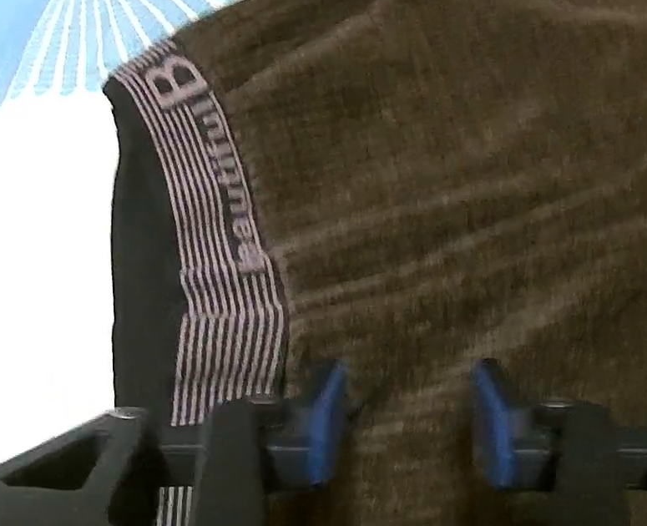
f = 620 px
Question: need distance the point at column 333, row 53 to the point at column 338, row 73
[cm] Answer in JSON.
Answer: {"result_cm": 1.2}

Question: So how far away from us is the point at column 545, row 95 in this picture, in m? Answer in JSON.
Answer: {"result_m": 0.275}

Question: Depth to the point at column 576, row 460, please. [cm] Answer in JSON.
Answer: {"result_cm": 8.4}

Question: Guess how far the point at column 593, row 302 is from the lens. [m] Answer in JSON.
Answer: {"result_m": 0.221}

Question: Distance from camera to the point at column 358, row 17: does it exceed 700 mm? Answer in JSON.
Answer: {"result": false}

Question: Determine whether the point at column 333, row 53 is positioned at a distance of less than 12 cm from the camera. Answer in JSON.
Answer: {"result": false}

